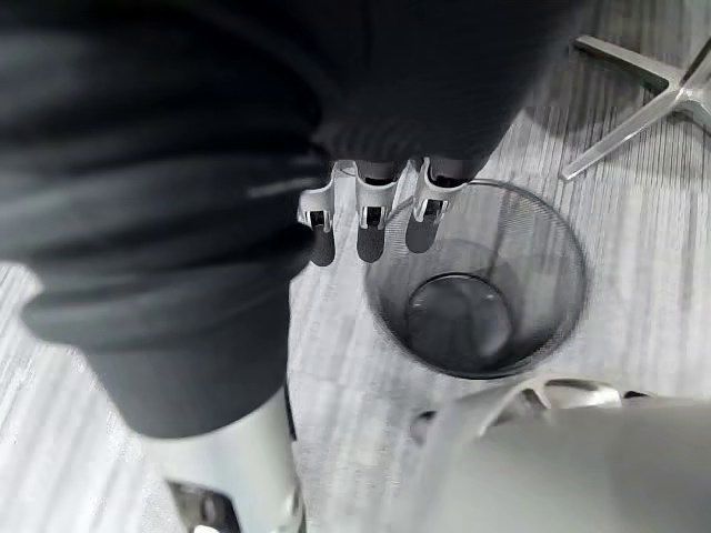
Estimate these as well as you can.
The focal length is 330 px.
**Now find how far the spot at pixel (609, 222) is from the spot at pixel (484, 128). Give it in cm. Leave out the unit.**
65

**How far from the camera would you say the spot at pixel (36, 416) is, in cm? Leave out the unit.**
77

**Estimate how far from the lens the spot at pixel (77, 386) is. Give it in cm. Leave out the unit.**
76

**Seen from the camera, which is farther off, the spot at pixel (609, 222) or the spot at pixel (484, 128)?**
spot at pixel (609, 222)

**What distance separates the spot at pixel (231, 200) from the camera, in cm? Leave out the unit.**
5

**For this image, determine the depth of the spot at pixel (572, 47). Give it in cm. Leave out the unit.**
68

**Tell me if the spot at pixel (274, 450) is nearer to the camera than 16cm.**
yes

